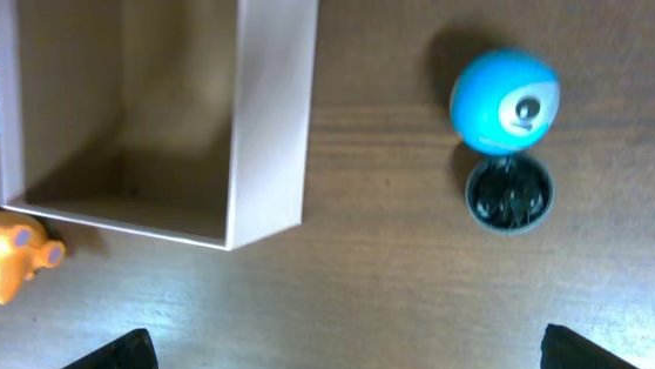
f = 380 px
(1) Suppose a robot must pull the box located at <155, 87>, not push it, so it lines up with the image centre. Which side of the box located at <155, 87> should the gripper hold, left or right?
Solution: right
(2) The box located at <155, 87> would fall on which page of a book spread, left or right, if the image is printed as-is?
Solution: left
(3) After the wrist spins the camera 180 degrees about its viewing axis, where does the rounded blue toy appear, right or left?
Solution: left
